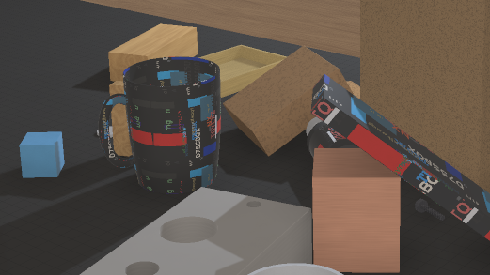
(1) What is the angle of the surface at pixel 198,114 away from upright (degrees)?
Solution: 2
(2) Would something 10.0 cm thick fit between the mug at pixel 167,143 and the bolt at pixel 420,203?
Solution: Yes
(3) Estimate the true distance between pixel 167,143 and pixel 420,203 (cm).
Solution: 24.0
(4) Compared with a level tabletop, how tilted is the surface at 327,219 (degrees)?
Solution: 90
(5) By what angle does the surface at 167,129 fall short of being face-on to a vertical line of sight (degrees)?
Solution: 88
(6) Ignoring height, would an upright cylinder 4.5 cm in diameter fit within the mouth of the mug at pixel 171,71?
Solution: Yes
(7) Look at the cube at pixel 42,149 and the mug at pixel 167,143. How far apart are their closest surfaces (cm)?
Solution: 6.3
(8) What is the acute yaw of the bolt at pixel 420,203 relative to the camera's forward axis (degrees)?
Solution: 29
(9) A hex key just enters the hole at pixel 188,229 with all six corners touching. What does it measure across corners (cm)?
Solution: 4.6
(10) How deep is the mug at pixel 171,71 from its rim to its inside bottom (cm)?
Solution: 10.5
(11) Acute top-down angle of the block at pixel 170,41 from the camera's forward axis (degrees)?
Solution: 25
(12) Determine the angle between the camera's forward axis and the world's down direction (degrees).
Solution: 68
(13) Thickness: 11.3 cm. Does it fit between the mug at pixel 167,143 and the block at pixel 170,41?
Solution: Yes
